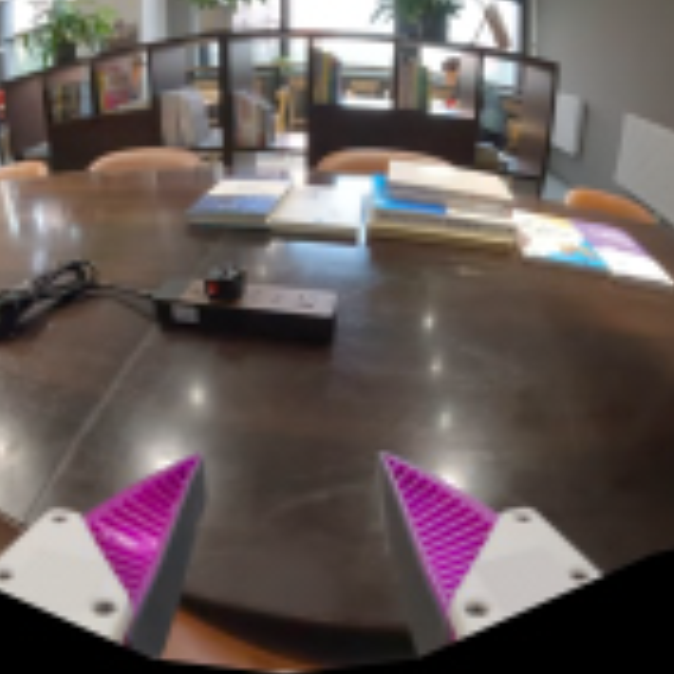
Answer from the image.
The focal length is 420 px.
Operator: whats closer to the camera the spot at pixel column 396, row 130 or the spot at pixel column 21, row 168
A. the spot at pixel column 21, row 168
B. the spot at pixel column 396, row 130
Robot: A
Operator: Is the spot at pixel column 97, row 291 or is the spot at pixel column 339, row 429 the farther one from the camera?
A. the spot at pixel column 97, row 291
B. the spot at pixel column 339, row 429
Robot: A
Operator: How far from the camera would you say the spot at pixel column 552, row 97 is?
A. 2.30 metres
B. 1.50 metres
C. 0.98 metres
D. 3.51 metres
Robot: B
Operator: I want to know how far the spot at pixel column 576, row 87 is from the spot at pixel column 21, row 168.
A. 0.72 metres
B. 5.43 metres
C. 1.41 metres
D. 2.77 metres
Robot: B
